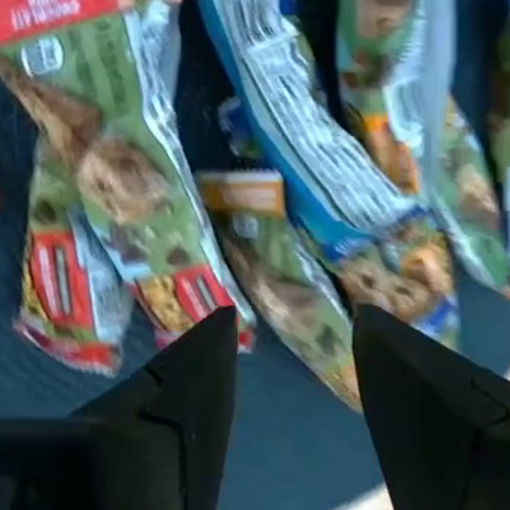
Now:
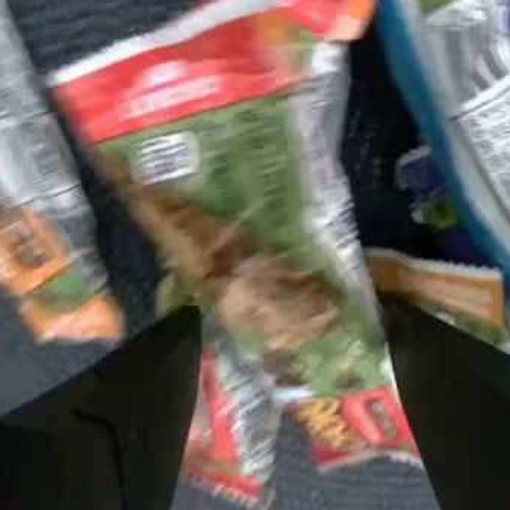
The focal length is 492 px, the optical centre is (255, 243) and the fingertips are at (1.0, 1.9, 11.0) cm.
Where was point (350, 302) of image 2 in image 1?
[174, 183]
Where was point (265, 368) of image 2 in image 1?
[114, 243]
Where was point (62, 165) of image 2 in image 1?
out of view
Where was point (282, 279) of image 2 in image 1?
[124, 156]
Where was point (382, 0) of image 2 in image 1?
out of view
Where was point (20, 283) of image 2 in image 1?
out of view
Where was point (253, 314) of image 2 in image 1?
[102, 187]
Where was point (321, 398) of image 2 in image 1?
[158, 274]
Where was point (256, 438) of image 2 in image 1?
[109, 311]
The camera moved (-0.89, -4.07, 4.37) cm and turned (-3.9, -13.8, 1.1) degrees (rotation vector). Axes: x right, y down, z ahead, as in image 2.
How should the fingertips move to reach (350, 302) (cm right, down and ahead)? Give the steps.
In image 1: (174, 183)
Lens distortion: small
Corrected for the turn = (174, 183) rotated by (3.9, 13.8, -1.1) degrees = (292, 150)
Shift in y = 150 − 302 = -152 px
Pixels from centre = 150 − 243 = -93 px
Depth = (focal length × move down − pixels from centre × move ahead) / shift = (492 × (-4.07) − (-93) × 4.37) / (-152) = (-2002.44 − (-406.41)) / (-152) = -1596.03 / (-152) = 10.5 cm
Right of the camera = (x − centre x) × depth / focal length = (350 − 255) × 10.5 / 492 = 2.0 cm
Down from the camera = (y − centre y) × depth / focal length = (302 − 243) × 10.5 / 492 = 1.3 cm
Offset = (right, down, depth) − fingertips = (2.0, 1.3, 10.5) − (1.0, 1.9, 11.0) = (1.0, -0.6, -0.5) cm
Between the fingers? yes
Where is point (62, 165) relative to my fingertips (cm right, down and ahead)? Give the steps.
In image 1: out of view, so can't triangulate
Depth ≈ 11.3 cm
Right of the camera = (x − centre x) × depth / focal length = (62 − 255) × 11.3 / 492 = -4.4 cm
Down from the camera = (y − centre y) × depth / focal length = (165 − 243) × 11.3 / 492 = -1.8 cm
Offset = (right, down, depth) − fingertips = (-4.4, -1.8, 11.3) − (1.0, 1.9, 11.0) = (-5.4, -3.7, 0.3) cm
Between the fingers? no
